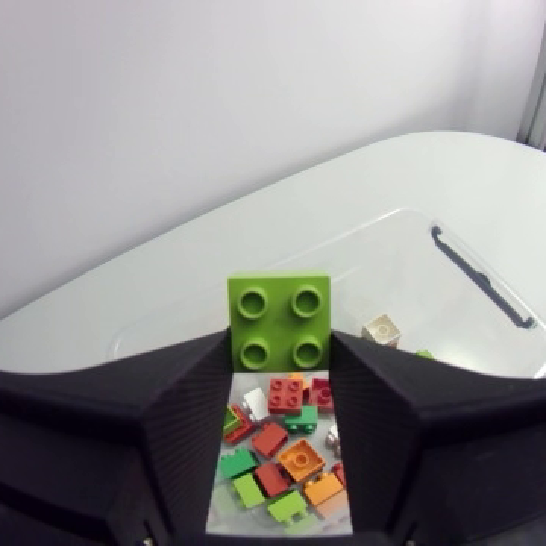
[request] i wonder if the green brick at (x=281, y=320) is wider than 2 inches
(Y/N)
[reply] N
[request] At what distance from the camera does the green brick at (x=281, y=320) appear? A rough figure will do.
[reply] approximately 4 inches
